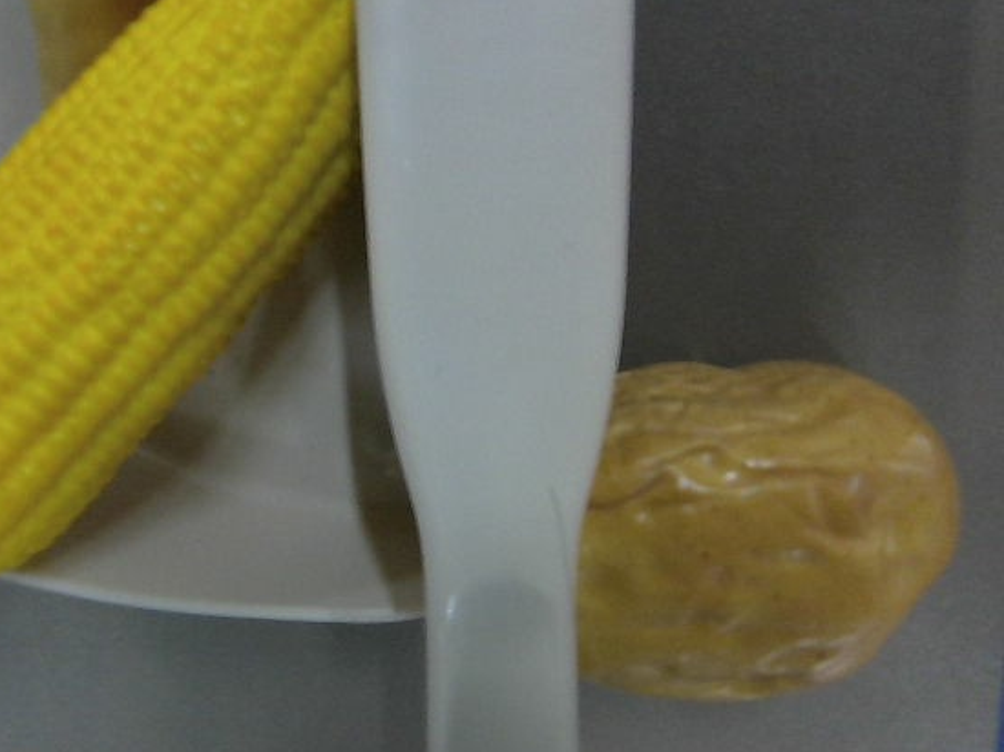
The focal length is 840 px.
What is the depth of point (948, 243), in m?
0.167
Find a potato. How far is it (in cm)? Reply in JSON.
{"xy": [774, 511], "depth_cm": 14.0}
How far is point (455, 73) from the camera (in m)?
0.110
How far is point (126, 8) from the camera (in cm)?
16.6
